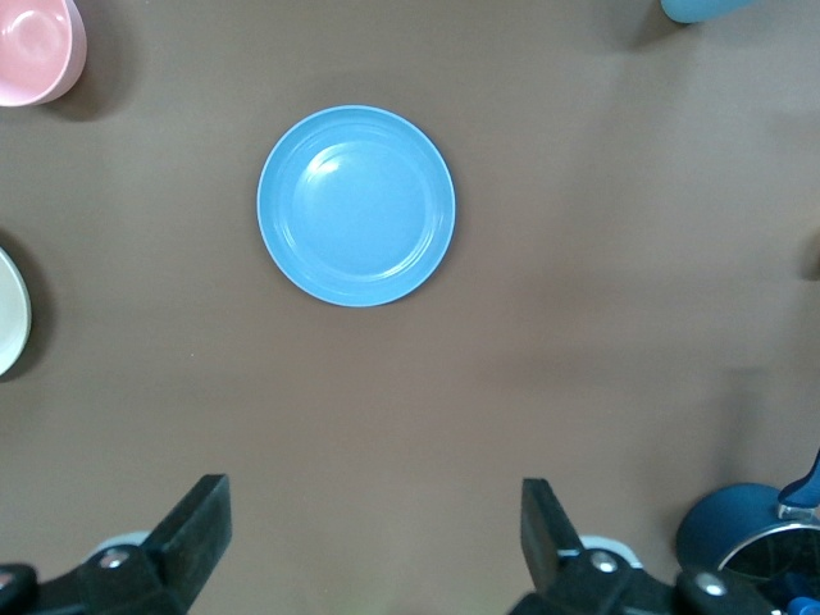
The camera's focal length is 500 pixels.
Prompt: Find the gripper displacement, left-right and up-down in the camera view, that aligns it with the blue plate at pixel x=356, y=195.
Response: Left by 0.04m, up by 0.14m

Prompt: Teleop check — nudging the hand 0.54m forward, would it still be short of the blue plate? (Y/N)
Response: N

